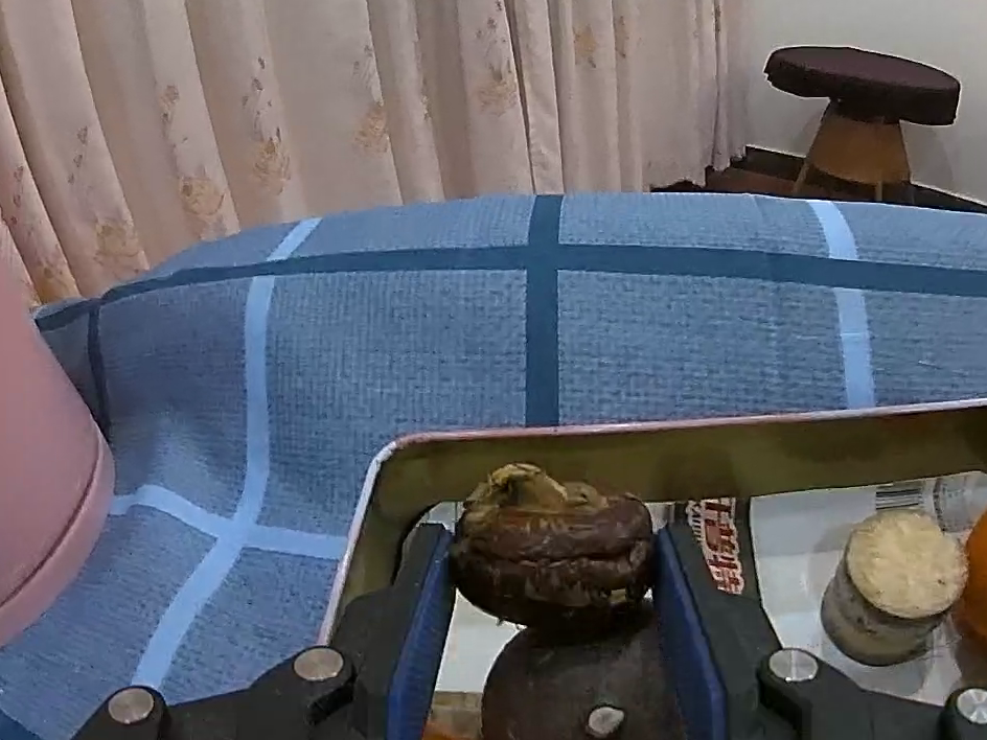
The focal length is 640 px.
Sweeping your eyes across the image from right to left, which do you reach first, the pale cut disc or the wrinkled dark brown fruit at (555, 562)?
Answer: the pale cut disc
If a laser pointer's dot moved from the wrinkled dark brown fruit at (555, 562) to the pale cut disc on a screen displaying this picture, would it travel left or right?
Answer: right
